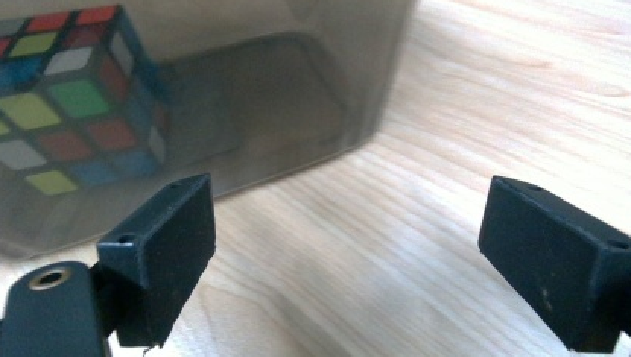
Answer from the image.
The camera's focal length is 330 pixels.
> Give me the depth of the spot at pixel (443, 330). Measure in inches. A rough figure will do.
5 in
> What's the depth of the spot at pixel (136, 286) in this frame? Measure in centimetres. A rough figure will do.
6 cm
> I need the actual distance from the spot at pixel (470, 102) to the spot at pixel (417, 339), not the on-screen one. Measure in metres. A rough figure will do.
0.13 m
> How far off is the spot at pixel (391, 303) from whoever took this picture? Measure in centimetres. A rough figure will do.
12 cm
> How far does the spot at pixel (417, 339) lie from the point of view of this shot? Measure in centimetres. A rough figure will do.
12 cm
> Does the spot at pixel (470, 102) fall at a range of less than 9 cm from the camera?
No
